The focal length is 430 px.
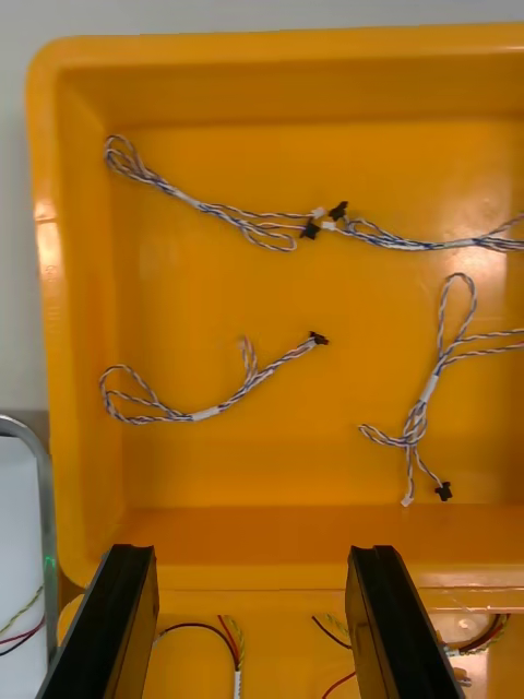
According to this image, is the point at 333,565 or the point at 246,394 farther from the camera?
the point at 246,394

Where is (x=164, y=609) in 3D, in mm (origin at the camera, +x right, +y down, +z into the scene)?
(-52, 154, 251)

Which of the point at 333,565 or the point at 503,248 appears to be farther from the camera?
the point at 503,248

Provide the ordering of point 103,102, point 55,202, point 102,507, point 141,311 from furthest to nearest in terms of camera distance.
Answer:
point 141,311
point 102,507
point 103,102
point 55,202

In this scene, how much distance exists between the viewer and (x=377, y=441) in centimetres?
30.2

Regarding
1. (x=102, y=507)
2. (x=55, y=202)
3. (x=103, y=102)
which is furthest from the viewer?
(x=102, y=507)

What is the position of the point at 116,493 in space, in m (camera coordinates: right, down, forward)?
(-0.094, 0.099, 0.297)

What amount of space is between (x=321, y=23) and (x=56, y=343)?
0.26 meters

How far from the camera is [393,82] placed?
9.55 inches

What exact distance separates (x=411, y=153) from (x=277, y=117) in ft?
0.30

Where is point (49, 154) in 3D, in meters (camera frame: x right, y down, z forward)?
(-0.107, -0.103, 0.226)

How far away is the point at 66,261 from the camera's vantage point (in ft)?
0.77

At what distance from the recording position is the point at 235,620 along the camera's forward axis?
318mm

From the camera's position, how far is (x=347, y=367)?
11.73 inches

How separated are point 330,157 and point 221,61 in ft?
0.32

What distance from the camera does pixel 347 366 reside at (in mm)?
298

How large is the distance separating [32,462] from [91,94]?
0.24 m

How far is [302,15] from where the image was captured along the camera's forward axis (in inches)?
10.98

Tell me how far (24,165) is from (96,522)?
0.24 m

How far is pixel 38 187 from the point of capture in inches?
8.96

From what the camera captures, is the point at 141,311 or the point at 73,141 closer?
the point at 73,141

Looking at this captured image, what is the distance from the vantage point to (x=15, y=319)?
0.991ft

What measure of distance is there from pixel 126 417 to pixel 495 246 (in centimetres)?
27.6
